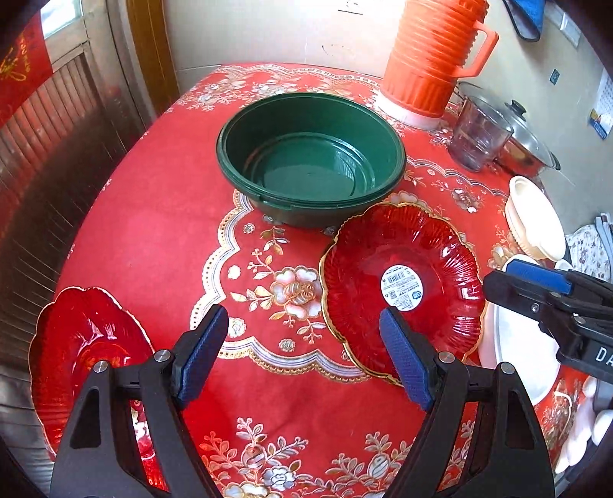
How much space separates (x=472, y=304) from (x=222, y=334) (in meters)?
0.200

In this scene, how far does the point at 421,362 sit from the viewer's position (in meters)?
0.070

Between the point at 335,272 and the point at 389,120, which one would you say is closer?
the point at 335,272

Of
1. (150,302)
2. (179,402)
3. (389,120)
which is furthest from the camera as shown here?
(389,120)

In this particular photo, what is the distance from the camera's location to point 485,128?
0.695 ft

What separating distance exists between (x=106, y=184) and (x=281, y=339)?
11.96 inches

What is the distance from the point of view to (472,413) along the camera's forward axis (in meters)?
0.138

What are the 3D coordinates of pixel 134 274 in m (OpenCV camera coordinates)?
(-0.161, 0.022, 0.182)

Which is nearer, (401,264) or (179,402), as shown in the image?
(179,402)

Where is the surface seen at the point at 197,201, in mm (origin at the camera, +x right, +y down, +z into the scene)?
(-110, -51, 222)

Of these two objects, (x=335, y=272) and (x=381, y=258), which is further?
(x=381, y=258)

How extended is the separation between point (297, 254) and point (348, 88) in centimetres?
35.8

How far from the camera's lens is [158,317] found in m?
0.168

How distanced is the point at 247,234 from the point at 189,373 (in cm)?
15.3

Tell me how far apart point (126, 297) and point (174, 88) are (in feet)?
2.007

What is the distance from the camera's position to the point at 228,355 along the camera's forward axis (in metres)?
0.160

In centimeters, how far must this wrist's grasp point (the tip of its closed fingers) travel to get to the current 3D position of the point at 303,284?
6.0

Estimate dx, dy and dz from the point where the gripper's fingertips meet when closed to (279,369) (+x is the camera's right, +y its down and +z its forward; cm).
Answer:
(-1.7, 5.2, 2.8)

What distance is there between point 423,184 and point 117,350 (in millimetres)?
364

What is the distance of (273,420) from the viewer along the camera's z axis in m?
0.140

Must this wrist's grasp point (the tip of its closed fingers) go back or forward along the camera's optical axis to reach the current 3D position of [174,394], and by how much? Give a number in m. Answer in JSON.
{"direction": "back", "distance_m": 0.073}

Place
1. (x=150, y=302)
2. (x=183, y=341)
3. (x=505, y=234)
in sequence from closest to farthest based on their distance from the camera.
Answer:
(x=183, y=341) < (x=150, y=302) < (x=505, y=234)

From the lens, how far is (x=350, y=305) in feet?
0.585

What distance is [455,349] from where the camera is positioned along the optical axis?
0.152 metres

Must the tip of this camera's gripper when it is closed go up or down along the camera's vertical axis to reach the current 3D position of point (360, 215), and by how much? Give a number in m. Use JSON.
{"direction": "up", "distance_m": 0.065}

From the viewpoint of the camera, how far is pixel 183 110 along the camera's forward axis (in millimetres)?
306

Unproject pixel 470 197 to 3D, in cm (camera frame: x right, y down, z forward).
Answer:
(22.6, -7.2, 25.7)
